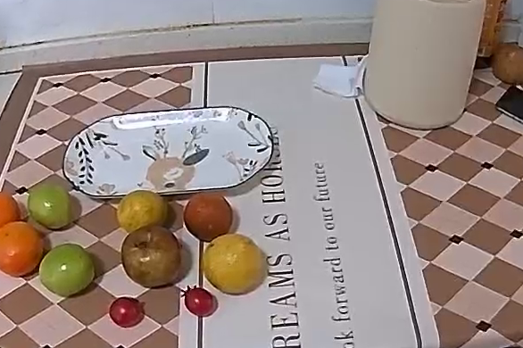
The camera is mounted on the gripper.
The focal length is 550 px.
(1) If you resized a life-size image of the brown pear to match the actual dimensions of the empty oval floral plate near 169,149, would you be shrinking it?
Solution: no
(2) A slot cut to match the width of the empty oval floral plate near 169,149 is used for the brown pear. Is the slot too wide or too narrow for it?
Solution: too wide
